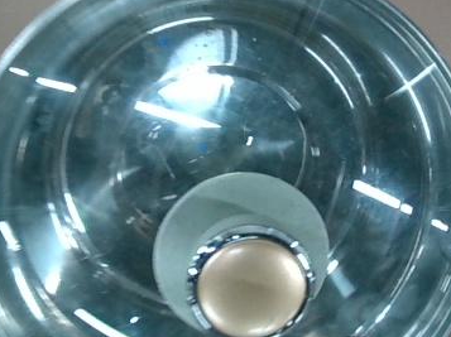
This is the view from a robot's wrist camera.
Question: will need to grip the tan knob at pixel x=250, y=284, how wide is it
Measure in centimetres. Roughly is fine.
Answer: 4 centimetres

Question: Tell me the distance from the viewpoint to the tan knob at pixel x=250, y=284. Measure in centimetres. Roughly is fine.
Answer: It's about 16 centimetres away.

